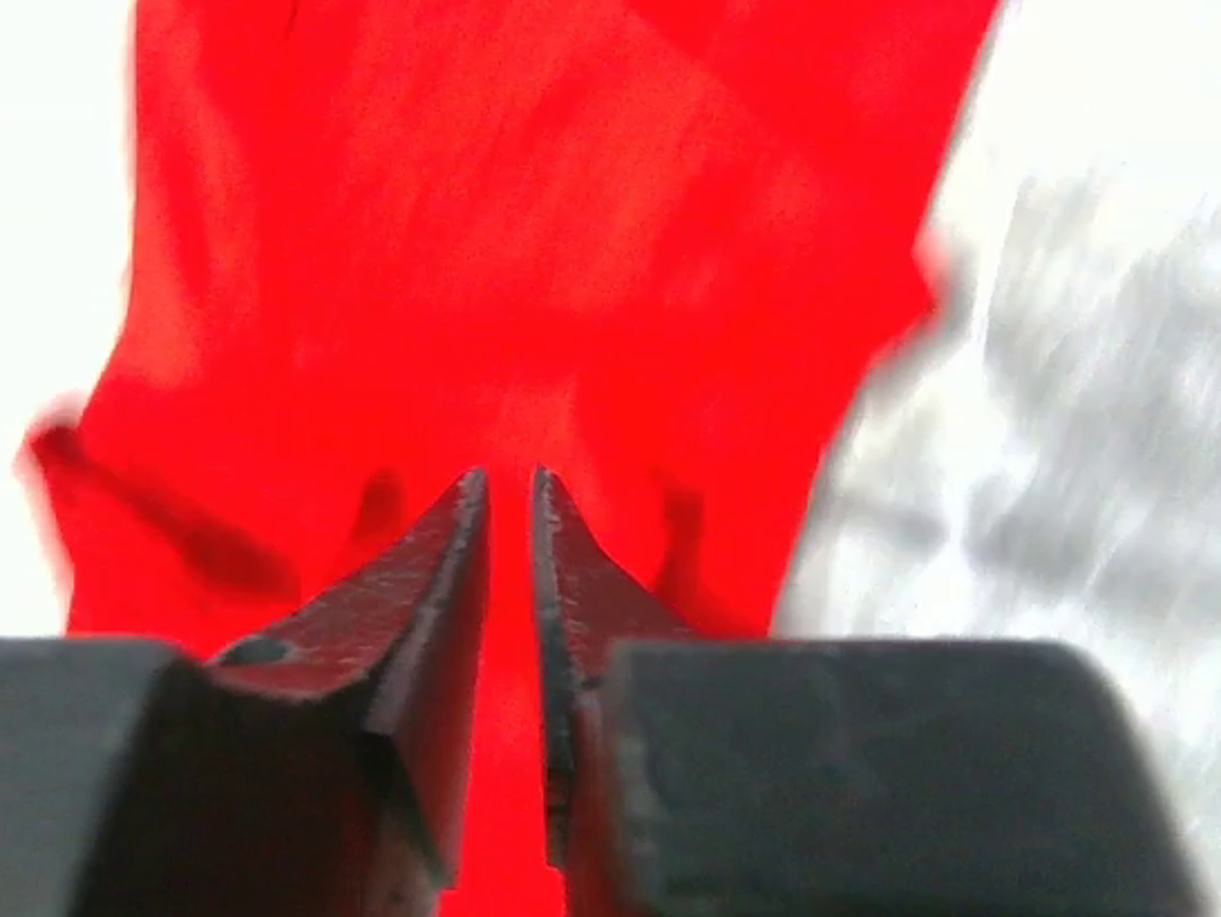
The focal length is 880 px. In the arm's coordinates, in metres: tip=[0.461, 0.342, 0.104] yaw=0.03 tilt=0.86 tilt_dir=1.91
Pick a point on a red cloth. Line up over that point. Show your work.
Red cloth: at (537, 153)
Where the gripper would land: (621, 440)
Gap right in the image: about -0.023 m
Gap up in the image: about 0.072 m
Image right, in the arm's axes = (cos(yaw), sin(yaw)) = (cos(0.03), sin(0.03)) = (1.000, 0.030)
Image up, in the arm's axes = (-sin(yaw), cos(yaw)) = (-0.030, 1.000)
Move = gap right * image right + gap up * image up = -0.023 * (1.000, 0.030) + 0.072 * (-0.030, 1.000) = (-0.025, 0.071) m
Target = tip + move = (0.461, 0.342) + (-0.025, 0.071) = (0.436, 0.413) m
Distance to move = sqrt((-0.025)^2 + 0.071^2) = 0.075 m
Lined up before moving (within 0.02 m)? 0.075 >= 0.02, so no
